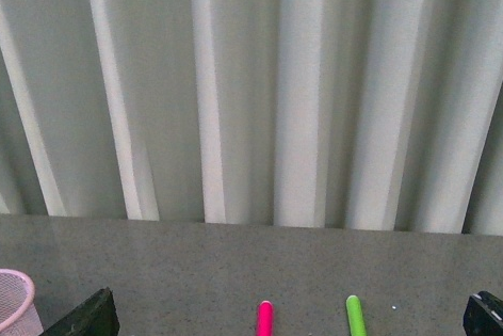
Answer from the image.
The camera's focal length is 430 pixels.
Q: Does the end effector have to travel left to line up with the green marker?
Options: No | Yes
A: No
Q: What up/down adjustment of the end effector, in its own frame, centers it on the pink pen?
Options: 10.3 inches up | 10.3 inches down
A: 10.3 inches down
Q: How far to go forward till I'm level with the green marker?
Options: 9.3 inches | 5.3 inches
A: 9.3 inches
